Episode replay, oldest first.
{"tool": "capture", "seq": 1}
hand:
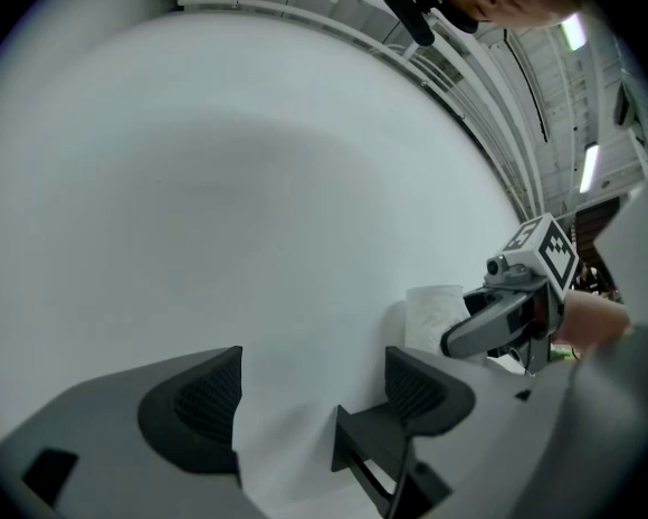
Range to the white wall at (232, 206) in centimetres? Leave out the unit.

12.9

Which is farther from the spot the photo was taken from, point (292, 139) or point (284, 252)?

point (292, 139)

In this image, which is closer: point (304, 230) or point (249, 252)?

point (249, 252)

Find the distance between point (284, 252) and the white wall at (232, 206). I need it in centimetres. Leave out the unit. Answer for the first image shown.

6.0

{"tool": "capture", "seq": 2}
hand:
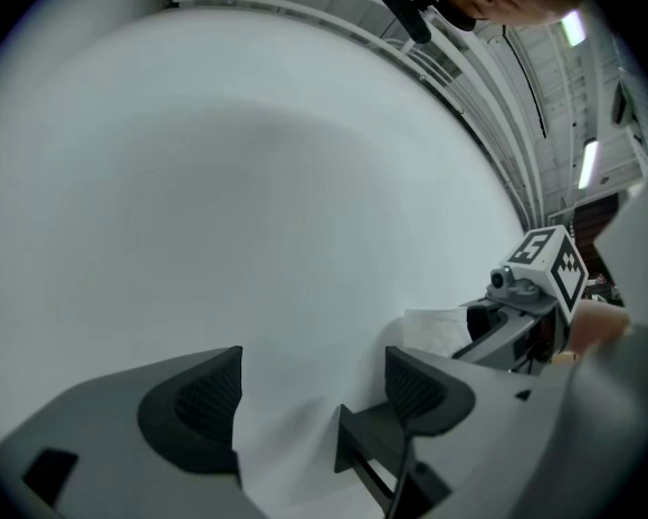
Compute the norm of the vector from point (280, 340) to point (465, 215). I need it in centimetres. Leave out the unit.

42.9

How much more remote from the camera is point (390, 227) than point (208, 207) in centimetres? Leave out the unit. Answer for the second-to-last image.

8.8

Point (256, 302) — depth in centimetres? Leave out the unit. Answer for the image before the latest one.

12.0

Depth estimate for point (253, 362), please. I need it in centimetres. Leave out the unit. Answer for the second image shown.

10.3

